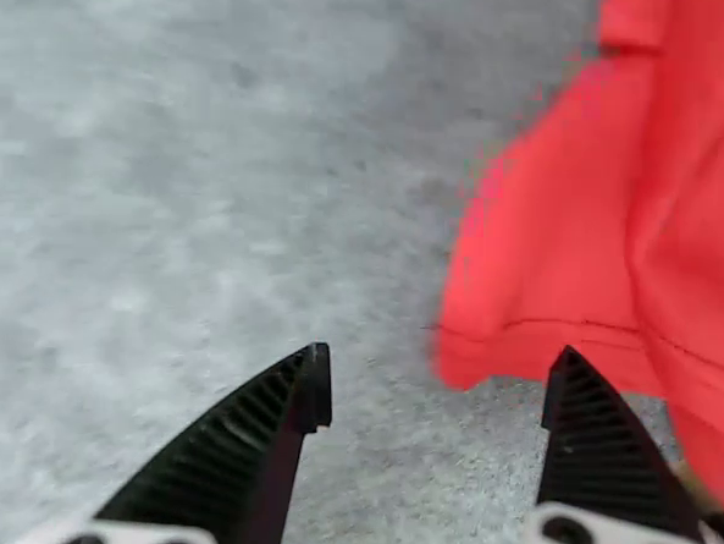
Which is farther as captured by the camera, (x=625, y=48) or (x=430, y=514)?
(x=430, y=514)

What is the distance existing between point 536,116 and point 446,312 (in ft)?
0.22

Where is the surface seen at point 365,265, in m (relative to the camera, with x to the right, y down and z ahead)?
(0.001, -0.002, 0.177)

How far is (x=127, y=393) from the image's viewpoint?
18.7 cm

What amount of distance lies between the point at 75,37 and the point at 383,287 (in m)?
0.12

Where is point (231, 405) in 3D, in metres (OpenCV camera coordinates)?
(-0.025, 0.025, 0.106)

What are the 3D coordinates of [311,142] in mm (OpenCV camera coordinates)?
(-15, -38, 165)

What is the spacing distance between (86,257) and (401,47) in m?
0.12

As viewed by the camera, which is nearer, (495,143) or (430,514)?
(495,143)

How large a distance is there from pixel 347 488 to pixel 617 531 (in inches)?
5.61

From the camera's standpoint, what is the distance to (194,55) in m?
0.16

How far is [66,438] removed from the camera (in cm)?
19.1

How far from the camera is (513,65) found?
16.1 centimetres

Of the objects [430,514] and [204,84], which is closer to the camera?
[204,84]

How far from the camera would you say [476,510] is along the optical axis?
207 millimetres

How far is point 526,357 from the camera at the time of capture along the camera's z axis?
0.596 ft

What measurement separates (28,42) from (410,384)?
0.15 metres

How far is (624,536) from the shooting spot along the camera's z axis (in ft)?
0.23

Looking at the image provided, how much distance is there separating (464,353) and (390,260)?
41 millimetres

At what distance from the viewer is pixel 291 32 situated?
6.14 inches

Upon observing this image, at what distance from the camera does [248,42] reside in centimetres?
15.6
